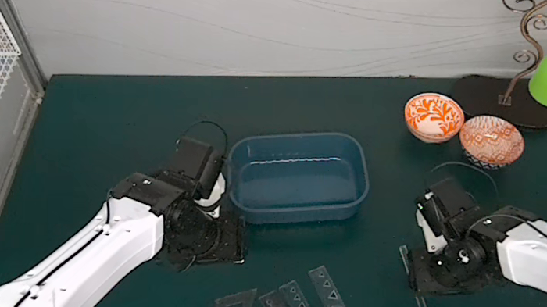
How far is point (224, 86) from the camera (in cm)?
123.2
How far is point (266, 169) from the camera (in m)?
1.083
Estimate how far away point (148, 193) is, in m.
0.622
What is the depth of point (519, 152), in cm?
105.4
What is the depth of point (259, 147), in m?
1.048
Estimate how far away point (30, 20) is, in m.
1.146
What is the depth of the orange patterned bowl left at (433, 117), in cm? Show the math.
Opposite edges: (403, 117), (463, 117)
Physical size ≈ 11.6 cm
Apparent size = 463 − 403 = 60 px
Focal length ≈ 570 px
Depth = focal length × physical size / apparent size = 570 × 11.6 / 60 = 110.2 cm
